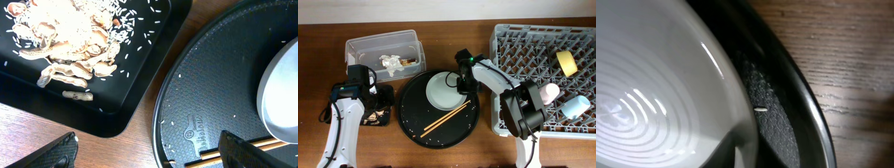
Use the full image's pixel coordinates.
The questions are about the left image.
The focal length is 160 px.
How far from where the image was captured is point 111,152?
237 mm

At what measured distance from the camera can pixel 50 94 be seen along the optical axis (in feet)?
0.644

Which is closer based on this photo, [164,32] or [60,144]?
[60,144]

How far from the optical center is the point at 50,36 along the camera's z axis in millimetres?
172

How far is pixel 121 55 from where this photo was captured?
0.646 feet

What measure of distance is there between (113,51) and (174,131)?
0.149 metres

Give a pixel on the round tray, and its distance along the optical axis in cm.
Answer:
(205, 94), 22.7 cm

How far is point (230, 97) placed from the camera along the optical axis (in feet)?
0.768

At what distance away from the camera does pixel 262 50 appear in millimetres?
219

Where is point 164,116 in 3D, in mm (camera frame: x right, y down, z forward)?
(22, 48, 229)

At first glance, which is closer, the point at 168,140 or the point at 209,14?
the point at 209,14

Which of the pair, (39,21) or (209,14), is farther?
(209,14)

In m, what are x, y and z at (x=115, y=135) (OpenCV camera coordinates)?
(-0.038, 0.059, 0.177)

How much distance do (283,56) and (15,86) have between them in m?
0.344

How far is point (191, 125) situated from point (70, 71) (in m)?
0.188

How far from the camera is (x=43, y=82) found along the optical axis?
191mm

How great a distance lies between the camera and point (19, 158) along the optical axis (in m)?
0.221

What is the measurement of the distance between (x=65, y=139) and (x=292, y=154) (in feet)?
1.266
